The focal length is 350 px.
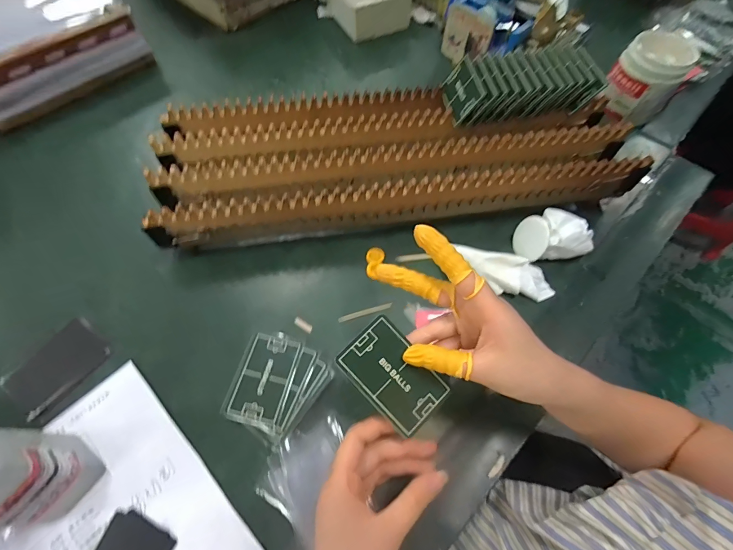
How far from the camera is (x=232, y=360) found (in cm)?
37.7

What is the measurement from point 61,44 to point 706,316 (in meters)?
1.826

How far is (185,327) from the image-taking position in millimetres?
387

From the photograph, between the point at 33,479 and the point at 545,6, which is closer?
the point at 33,479

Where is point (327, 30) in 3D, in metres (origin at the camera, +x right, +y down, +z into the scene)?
(-0.075, -0.464, 0.657)

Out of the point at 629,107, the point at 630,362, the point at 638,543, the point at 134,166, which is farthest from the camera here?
the point at 630,362

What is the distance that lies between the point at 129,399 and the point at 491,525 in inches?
14.22

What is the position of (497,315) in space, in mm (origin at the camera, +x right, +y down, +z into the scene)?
(94, 29, 249)

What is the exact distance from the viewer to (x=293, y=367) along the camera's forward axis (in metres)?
0.355

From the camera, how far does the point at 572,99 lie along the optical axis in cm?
43.5

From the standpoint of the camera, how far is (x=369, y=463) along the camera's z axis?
0.270 meters

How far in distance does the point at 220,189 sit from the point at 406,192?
218 mm

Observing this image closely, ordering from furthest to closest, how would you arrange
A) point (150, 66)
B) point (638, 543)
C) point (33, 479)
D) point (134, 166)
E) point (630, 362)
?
point (630, 362) → point (150, 66) → point (134, 166) → point (33, 479) → point (638, 543)

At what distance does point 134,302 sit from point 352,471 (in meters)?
0.312

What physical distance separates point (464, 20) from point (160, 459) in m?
0.718

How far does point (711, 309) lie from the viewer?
119.8 cm

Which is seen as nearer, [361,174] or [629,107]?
[361,174]

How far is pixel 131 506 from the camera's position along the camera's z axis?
1.000 feet

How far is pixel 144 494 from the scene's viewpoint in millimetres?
309

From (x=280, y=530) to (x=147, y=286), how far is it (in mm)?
295

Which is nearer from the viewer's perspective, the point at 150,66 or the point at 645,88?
the point at 645,88

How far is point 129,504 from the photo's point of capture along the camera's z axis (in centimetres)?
30.6

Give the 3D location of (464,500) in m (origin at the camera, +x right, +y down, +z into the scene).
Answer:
(0.089, 0.206, 0.317)
